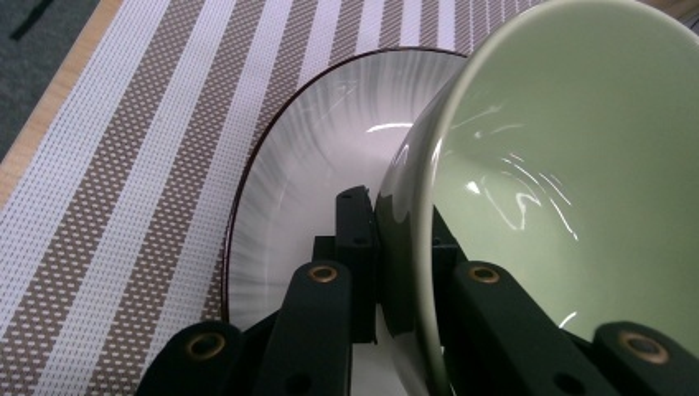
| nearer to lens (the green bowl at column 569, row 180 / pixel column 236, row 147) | pixel column 236, row 147 |
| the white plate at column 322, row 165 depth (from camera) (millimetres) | 130 |
